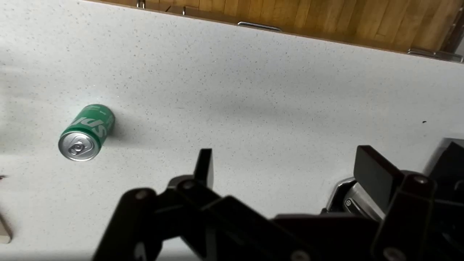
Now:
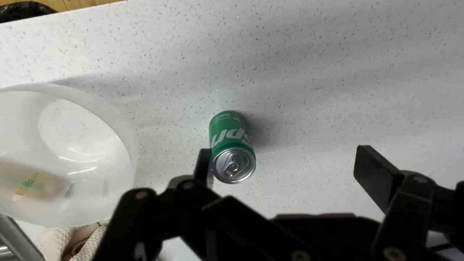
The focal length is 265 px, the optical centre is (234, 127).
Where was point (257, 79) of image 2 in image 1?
[130, 87]
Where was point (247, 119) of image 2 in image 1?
[116, 116]
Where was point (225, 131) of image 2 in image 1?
[83, 118]
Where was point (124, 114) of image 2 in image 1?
[1, 80]
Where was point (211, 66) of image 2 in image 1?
[92, 65]
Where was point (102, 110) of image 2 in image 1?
out of view
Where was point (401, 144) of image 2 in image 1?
[242, 169]
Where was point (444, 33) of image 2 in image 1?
[276, 95]
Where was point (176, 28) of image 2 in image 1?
[66, 26]
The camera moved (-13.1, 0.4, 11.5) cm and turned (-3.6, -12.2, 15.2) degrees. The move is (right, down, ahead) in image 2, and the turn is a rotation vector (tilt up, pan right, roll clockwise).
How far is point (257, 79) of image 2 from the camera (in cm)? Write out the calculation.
Same point in image 1: (130, 87)
Lens distortion: small
Corrected for the turn = (130, 87) rotated by (3.6, 12.2, -15.2) degrees = (181, 93)
Disparity in x = 181 − 257 = -76 px
Pixels from centre = 181 − 234 = -53 px
Depth = (focal length × move right − pixels from centre × move ahead) ÷ disparity = (265 × (-13.1) − (-53) × 11.5) ÷ (-76) = (-3471.5 − (-609.5)) ÷ (-76) = -2862 ÷ (-76) = 37.7 cm
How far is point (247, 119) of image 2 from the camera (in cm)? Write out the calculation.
Same point in image 1: (116, 116)
Lens distortion: small
Corrected for the turn = (116, 116) rotated by (3.6, 12.2, -15.2) degrees = (177, 123)
Disparity in x = 177 − 247 = -70 px
Pixels from centre = 177 − 234 = -57 px
Depth = (focal length × move right − pixels from centre × move ahead) ÷ disparity = (265 × (-13.1) − (-57) × 11.5) ÷ (-70) = (-3471.5 − (-655.5)) ÷ (-70) = -2816 ÷ (-70) = 40.2 cm
